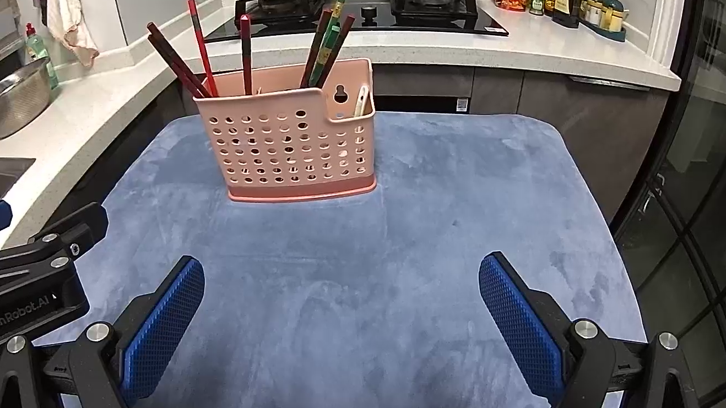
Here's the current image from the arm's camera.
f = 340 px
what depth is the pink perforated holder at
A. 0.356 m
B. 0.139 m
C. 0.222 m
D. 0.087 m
A
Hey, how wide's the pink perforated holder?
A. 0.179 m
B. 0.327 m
A
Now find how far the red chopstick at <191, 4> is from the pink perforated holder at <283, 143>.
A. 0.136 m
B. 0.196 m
B
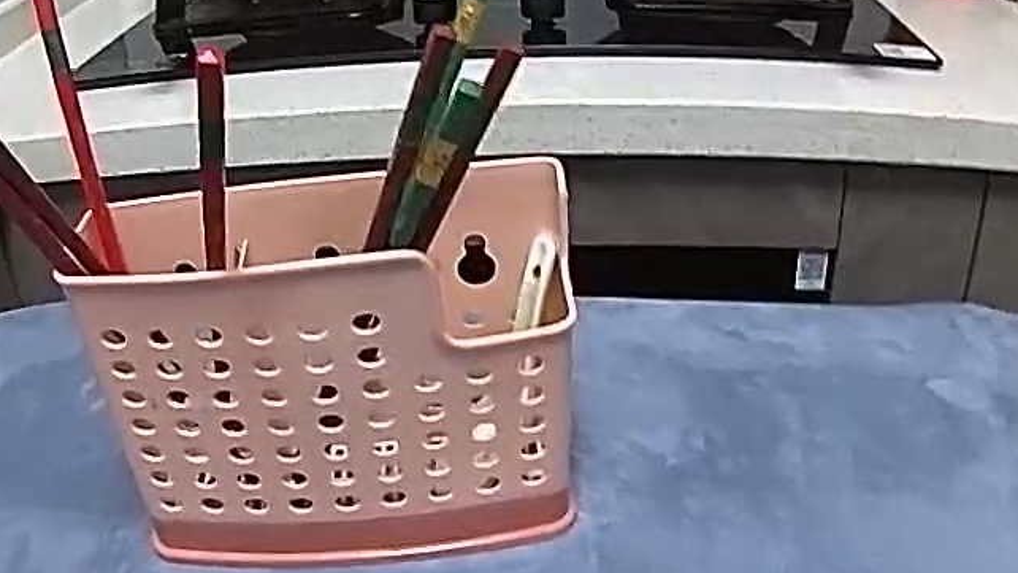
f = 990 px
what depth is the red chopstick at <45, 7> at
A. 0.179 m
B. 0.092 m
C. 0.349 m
C
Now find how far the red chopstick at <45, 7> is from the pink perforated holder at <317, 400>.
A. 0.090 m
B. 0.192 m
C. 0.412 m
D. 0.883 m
B
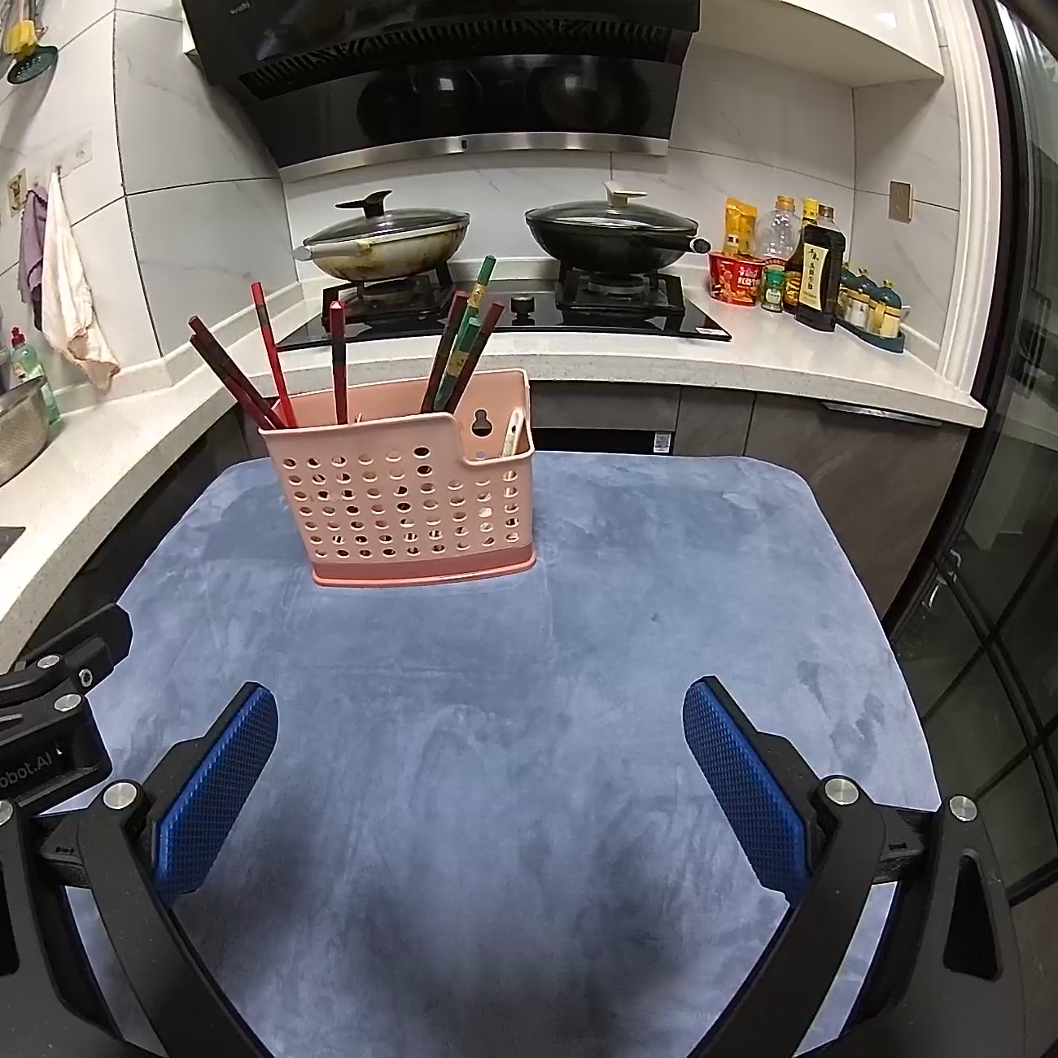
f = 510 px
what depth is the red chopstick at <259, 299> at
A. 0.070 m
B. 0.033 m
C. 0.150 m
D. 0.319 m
D
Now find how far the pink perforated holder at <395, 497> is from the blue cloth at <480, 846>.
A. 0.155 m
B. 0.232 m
B
